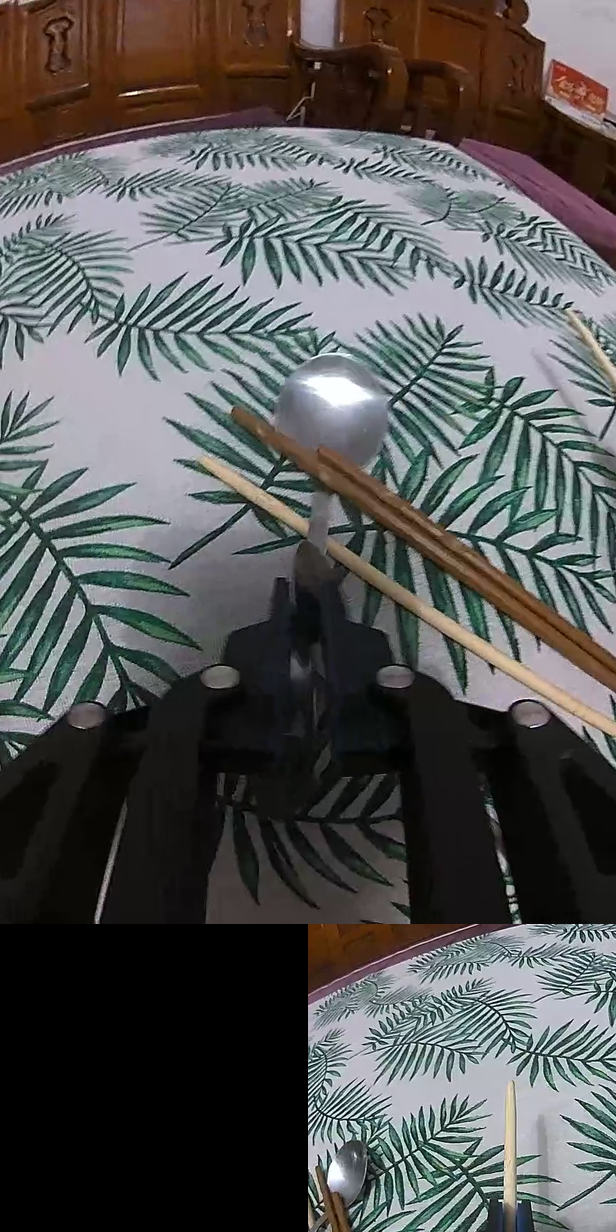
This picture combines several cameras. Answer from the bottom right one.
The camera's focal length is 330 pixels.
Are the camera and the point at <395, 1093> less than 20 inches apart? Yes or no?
yes

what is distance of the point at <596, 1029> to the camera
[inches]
From the lens, the point at <596, 1029> is about 9.5 inches away.

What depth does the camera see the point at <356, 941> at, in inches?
The picture puts the point at <356, 941> at a depth of 48.0 inches.

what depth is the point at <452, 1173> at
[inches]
The camera sees the point at <452, 1173> at a depth of 7.6 inches.

